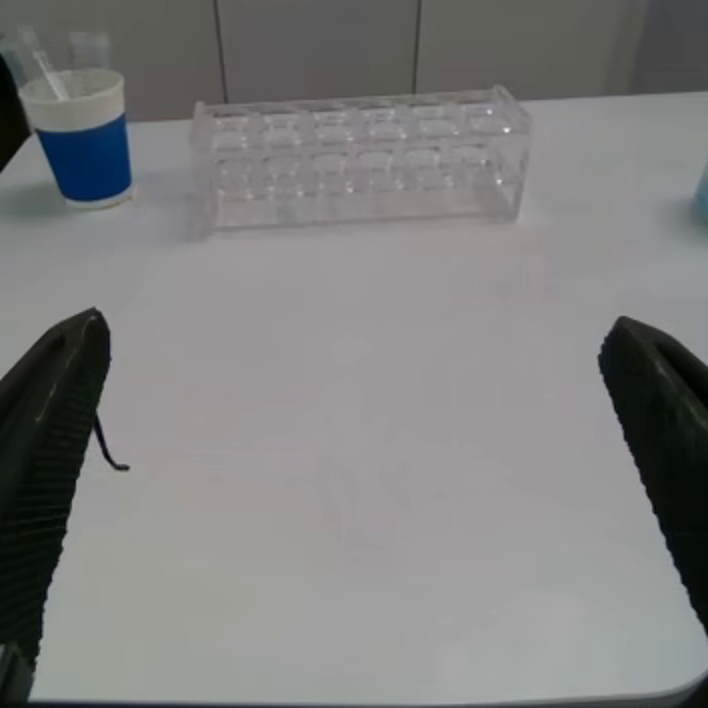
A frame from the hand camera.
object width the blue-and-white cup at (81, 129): 6.3 cm.
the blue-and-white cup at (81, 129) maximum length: 10.5 cm.
